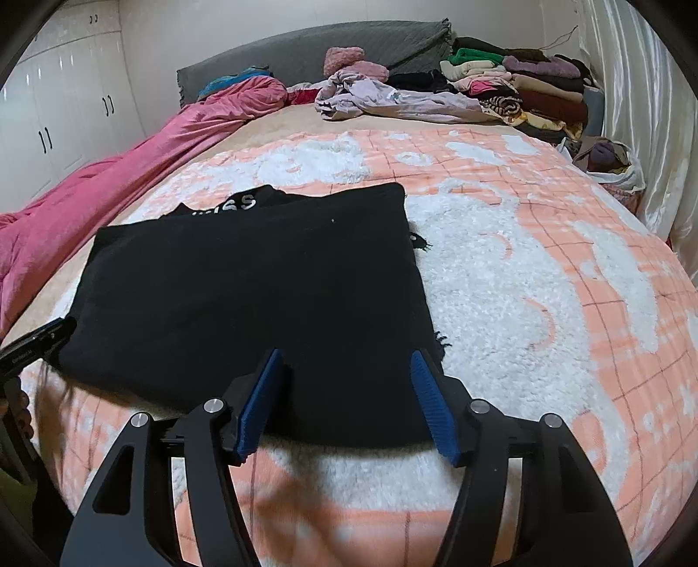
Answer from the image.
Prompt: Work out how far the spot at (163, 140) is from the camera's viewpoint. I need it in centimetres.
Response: Around 62.8 cm.

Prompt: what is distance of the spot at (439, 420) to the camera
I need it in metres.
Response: Roughly 0.077 m from the viewpoint.

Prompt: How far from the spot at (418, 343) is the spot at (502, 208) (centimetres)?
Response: It's about 20.6 cm.

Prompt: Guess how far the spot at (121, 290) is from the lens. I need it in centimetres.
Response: Around 19.2 cm.

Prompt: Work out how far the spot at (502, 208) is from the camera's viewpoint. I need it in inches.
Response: I'd estimate 9.8 in.

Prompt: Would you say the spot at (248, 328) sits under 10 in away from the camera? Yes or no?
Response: Yes.

